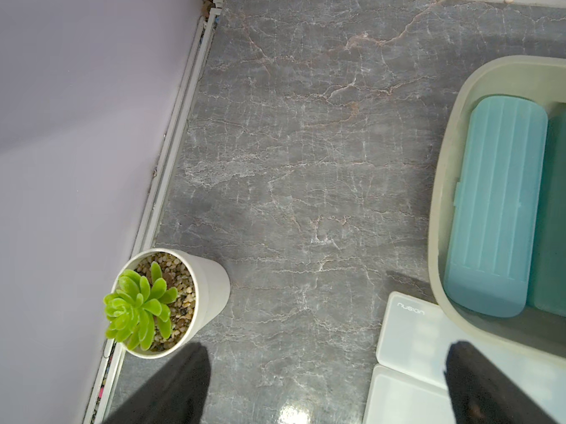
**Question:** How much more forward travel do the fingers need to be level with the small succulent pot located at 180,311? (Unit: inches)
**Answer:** 5.1 inches.

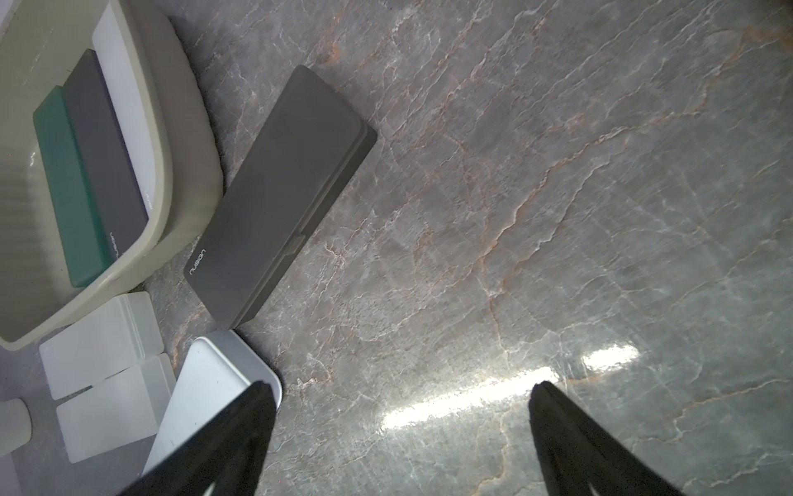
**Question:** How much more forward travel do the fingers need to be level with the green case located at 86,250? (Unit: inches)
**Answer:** 7.1 inches.

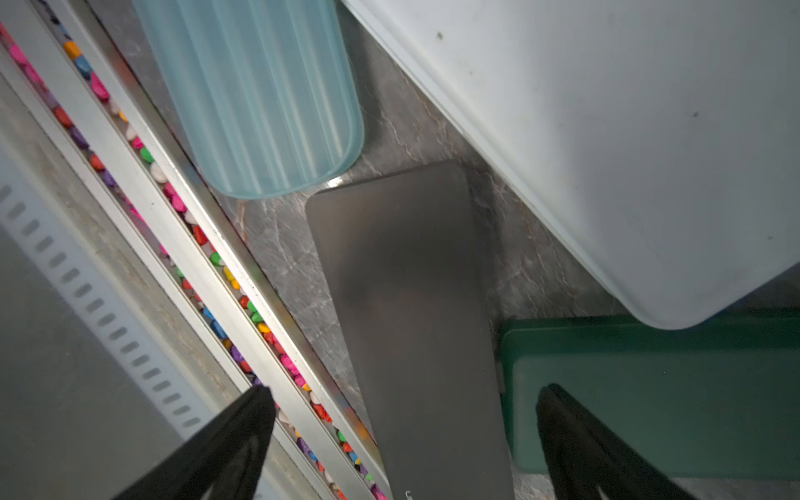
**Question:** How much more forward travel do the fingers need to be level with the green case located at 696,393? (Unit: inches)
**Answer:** 0.7 inches.

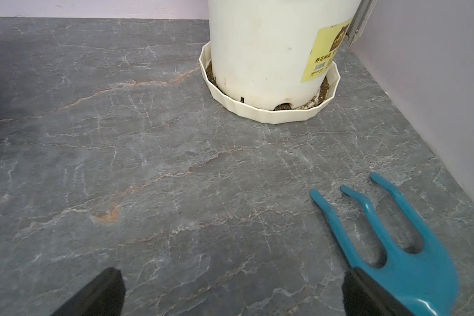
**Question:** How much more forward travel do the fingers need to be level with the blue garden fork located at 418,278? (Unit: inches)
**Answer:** 1.5 inches.

